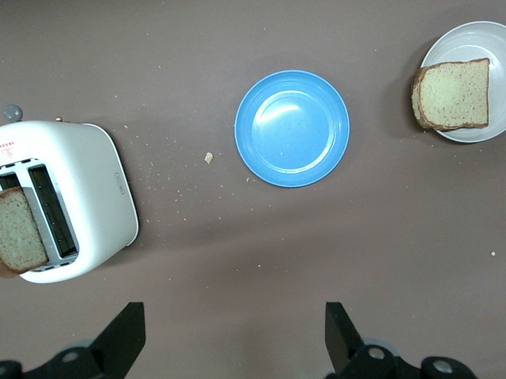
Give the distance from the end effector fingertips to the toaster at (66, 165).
About 35.1 cm.
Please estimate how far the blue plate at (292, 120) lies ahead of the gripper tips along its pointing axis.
About 38.8 cm.
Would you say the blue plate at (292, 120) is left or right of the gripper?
Right.
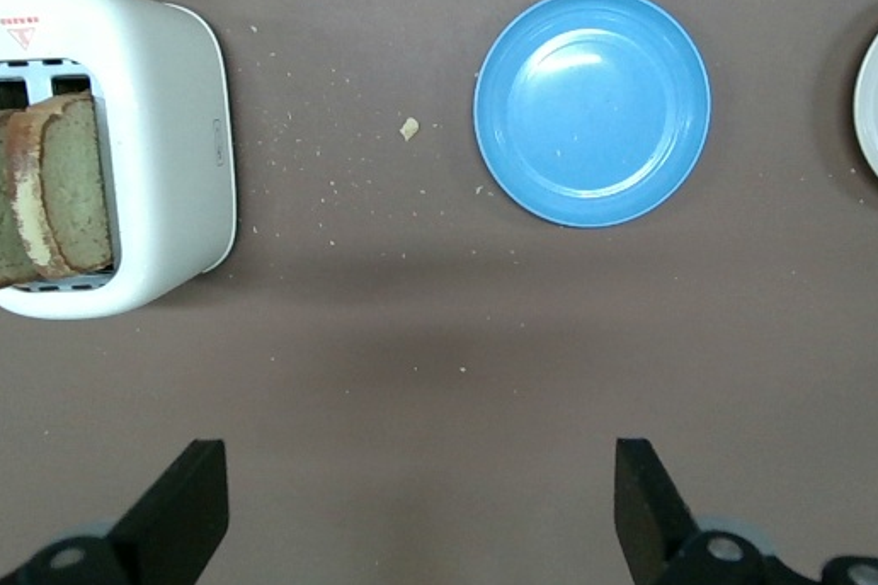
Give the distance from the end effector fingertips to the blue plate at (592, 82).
About 44.5 cm.
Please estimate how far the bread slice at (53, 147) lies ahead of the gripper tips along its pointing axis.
About 21.5 cm.
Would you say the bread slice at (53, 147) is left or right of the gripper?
Left.
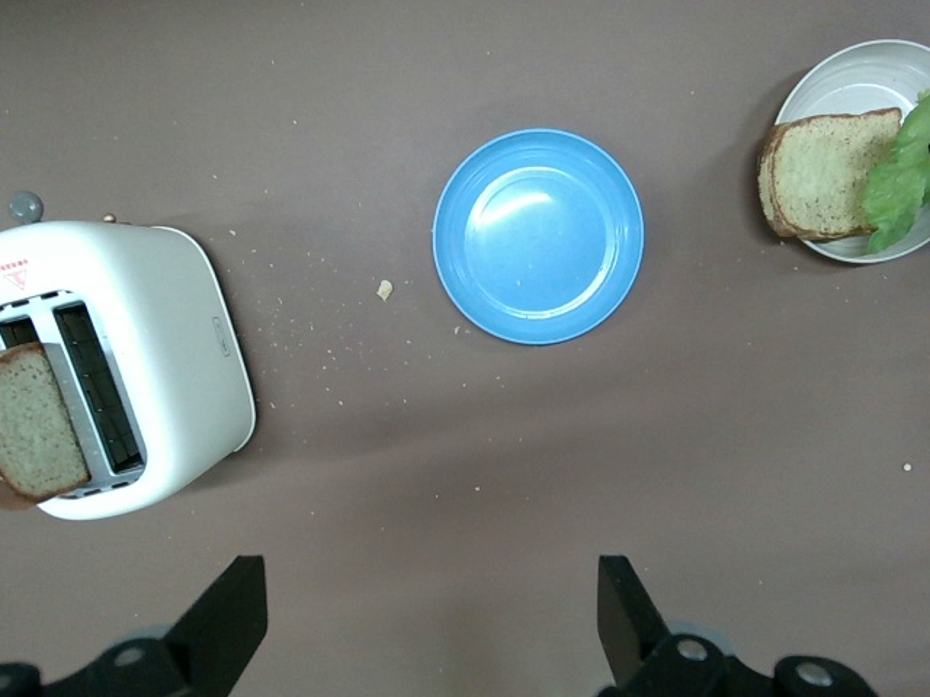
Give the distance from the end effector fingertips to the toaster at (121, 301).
About 35.1 cm.
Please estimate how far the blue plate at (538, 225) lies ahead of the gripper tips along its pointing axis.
About 38.9 cm.
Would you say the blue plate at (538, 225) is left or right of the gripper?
Right.
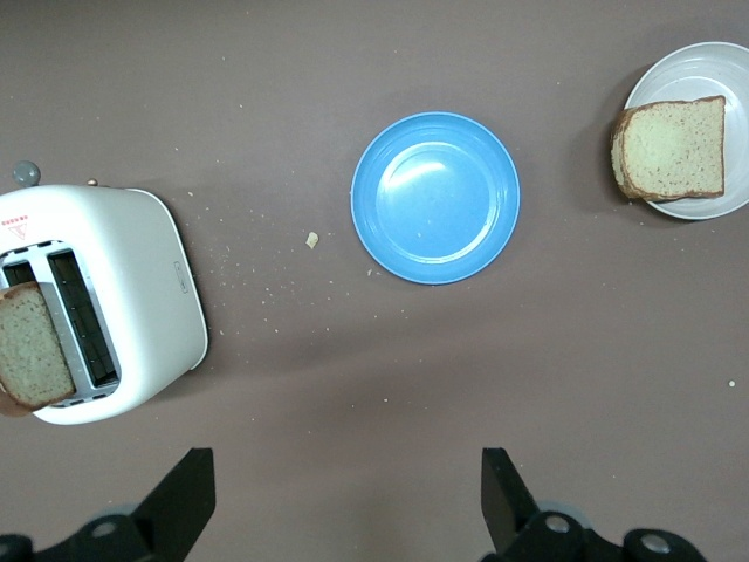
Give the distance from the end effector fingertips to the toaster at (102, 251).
About 34.8 cm.
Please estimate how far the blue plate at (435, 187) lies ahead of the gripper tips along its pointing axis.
About 39.1 cm.
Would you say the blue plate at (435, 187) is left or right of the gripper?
Right.
